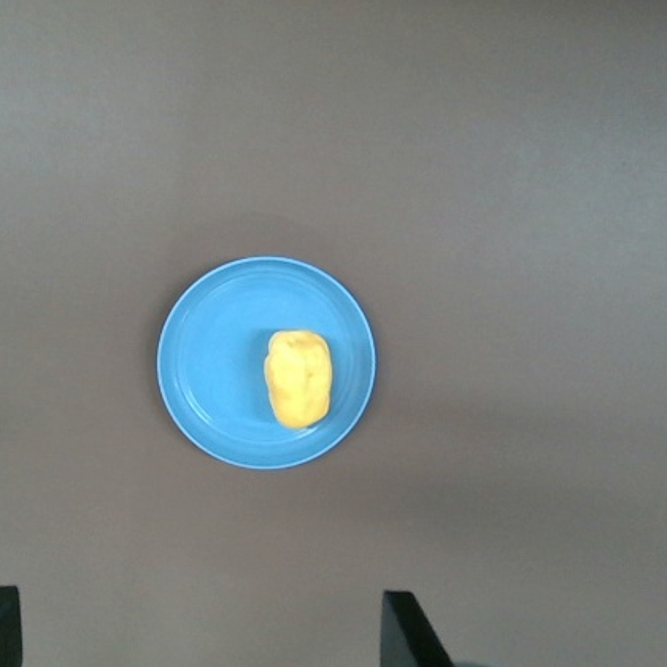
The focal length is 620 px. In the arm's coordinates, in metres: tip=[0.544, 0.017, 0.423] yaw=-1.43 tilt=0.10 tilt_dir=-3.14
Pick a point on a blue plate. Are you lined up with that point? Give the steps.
Blue plate: at (219, 326)
Spot straight below the gripper: (236, 347)
Gap right in the picture: about -0.015 m
Gap up in the picture: about 0.020 m
Picture right, in the arm's axes = (cos(yaw), sin(yaw)) = (cos(-1.43), sin(-1.43)) = (0.140, -0.990)
Picture up, in the arm's axes = (-sin(yaw), cos(yaw)) = (0.990, 0.140)
Move = gap right * picture right + gap up * picture up = -0.015 * (0.140, -0.990) + 0.020 * (0.990, 0.140) = (0.018, 0.018) m
Goal = tip + move = (0.544, 0.017) + (0.018, 0.018) = (0.562, 0.035) m
Length of the move = sqrt(0.018^2 + 0.018^2) = 0.025 m
Lined up (within 0.02 m)? 0.025 >= 0.02, so no
